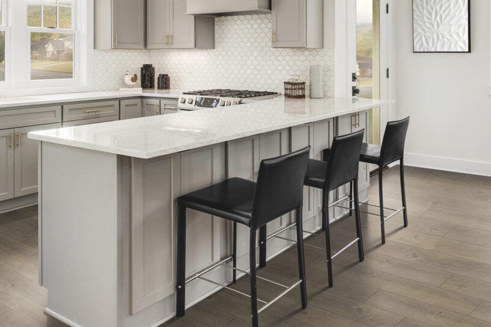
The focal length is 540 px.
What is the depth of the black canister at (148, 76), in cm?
662.9
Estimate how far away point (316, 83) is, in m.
5.129
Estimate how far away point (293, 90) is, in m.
5.105
